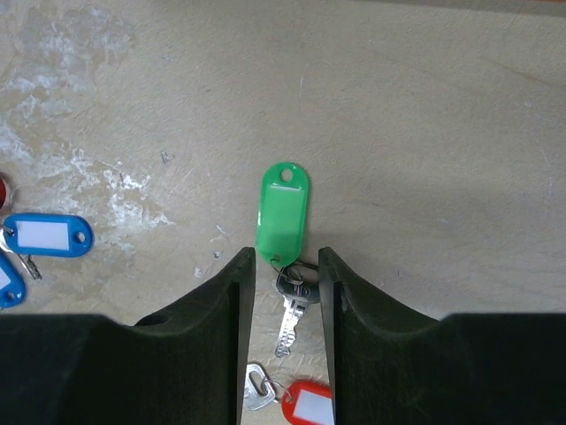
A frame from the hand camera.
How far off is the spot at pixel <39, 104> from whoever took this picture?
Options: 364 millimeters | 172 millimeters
172 millimeters
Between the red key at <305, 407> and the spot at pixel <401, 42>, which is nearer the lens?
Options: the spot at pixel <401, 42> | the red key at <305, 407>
the spot at pixel <401, 42>
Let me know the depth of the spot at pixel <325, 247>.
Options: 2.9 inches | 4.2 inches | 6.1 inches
6.1 inches
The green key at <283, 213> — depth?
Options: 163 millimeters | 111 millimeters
163 millimeters
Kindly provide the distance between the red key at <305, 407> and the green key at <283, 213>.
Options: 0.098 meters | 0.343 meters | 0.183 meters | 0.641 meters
0.098 meters
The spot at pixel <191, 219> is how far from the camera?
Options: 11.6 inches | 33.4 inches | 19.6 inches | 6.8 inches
6.8 inches
